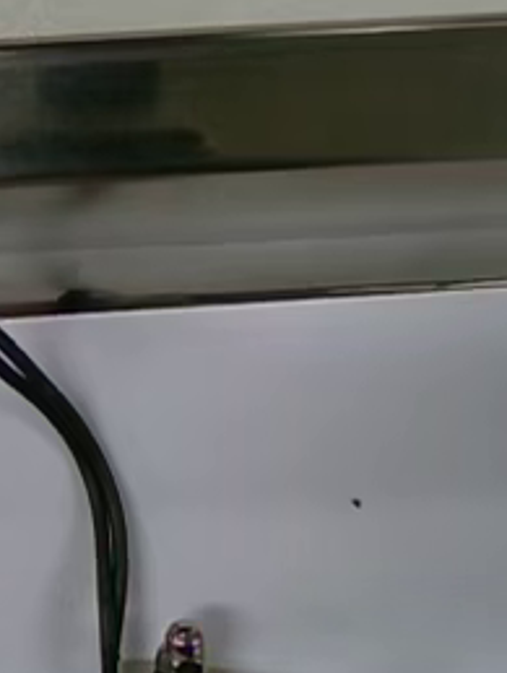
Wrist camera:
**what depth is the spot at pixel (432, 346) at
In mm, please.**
Estimated at 120 millimetres.

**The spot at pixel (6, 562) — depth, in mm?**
The depth is 113 millimetres.

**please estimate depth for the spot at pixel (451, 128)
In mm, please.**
Roughly 87 millimetres.

